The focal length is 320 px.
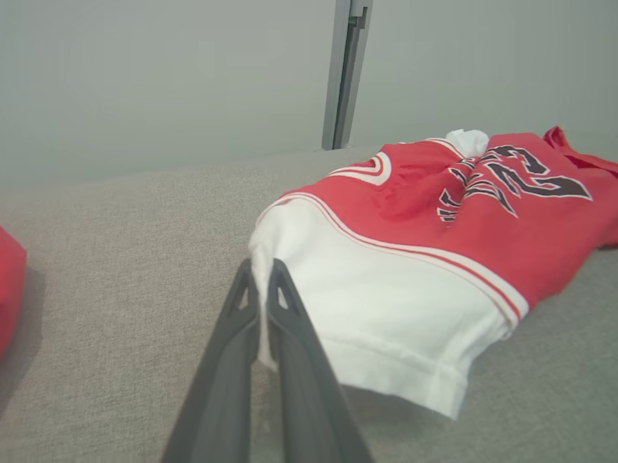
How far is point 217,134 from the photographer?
0.599 meters

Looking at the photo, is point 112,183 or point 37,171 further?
point 37,171

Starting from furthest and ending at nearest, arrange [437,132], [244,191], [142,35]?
[437,132]
[142,35]
[244,191]

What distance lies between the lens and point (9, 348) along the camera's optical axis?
14.9cm

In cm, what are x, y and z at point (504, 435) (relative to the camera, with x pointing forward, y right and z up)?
(15.1, 9.2, -9.6)

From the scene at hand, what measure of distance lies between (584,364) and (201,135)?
59.9 cm

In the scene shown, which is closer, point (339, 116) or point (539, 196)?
point (539, 196)

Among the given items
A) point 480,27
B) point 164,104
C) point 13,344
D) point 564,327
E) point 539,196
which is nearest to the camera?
point 13,344

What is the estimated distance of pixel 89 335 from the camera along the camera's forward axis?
0.524 ft

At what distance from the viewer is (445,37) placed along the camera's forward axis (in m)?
0.671

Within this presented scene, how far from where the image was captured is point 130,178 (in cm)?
31.4

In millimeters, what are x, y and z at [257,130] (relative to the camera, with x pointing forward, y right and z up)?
(625, -102, 201)

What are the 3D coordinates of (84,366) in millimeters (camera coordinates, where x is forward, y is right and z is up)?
(146, -116, -70)

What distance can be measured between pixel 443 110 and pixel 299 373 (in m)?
0.831

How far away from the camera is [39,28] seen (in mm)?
410

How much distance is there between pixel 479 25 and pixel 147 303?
32.05 inches

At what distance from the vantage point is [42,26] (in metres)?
0.410

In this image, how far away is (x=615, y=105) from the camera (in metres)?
0.961

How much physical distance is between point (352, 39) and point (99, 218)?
0.567m

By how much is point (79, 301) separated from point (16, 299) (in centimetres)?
3.6

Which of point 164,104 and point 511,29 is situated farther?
point 511,29

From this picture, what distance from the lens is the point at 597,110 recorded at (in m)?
0.951

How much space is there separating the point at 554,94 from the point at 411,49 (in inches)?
18.16
